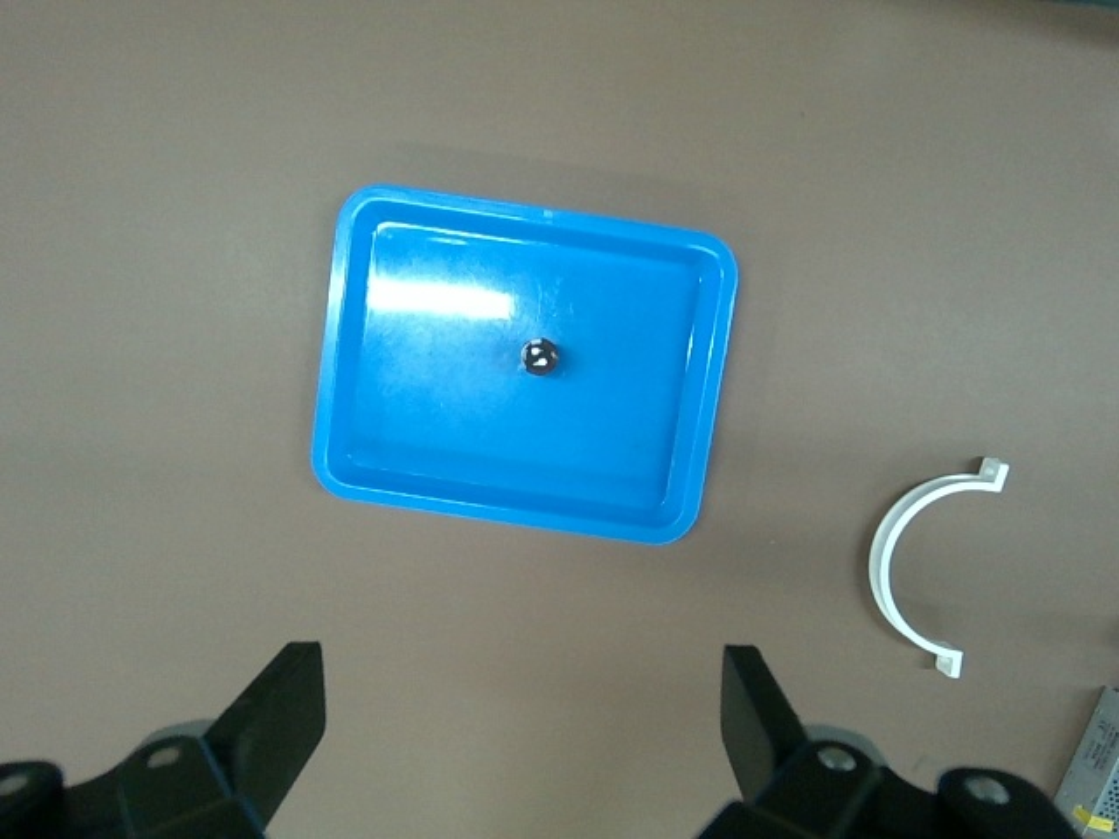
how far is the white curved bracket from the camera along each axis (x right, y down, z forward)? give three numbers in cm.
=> (37.3, 3.8, 58.7)
